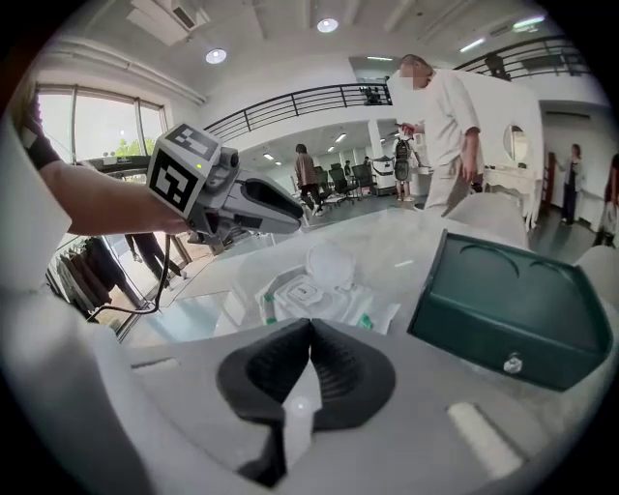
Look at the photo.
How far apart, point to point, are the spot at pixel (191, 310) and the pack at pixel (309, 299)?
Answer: About 2.1 m.
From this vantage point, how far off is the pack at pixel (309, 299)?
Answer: About 0.2 m.
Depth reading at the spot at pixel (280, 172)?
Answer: About 6.2 m.
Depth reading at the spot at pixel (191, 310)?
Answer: About 1.4 m.
